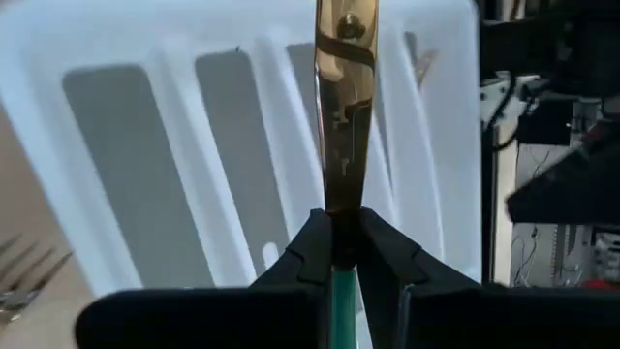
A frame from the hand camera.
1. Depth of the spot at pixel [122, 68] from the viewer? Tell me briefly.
About 146 millimetres.
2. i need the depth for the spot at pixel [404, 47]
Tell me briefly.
It's about 242 millimetres away.
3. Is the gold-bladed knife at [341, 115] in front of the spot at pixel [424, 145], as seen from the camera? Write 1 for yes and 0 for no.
1
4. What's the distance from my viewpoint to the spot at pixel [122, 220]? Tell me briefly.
Looks like 156 millimetres.
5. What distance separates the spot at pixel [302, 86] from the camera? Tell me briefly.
195 millimetres or so.
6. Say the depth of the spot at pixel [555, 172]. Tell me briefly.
Roughly 214 millimetres.
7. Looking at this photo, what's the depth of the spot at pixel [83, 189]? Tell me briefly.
Its depth is about 144 millimetres.
